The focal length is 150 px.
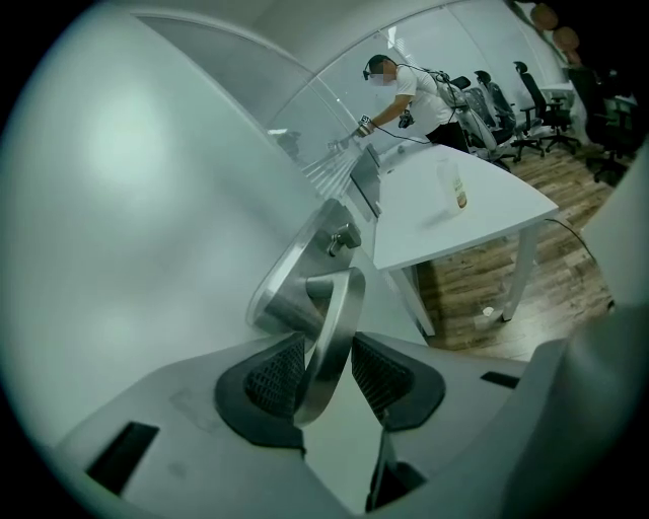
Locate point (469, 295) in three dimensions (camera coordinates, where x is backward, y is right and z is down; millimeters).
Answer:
(-771, 916, 241)

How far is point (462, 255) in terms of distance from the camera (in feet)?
3.209

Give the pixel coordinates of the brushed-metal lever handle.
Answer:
(331, 335)

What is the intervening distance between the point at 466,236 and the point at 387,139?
2373mm

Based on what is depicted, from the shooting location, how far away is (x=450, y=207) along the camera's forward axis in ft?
1.280

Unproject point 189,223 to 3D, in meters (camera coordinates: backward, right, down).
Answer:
(-0.170, -0.194, -0.049)

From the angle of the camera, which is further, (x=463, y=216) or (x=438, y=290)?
(x=438, y=290)

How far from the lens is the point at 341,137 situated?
0.866 metres

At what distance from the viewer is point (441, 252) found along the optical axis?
0.368 metres

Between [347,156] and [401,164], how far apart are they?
59.8cm

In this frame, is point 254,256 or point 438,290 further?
point 438,290

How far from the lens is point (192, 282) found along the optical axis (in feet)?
0.521

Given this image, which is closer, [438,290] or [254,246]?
[254,246]

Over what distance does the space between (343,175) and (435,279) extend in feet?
3.252

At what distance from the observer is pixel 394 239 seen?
526 mm

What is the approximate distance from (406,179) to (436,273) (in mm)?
738

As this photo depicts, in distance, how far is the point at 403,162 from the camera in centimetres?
110.3

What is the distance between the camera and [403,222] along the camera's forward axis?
1.843 feet
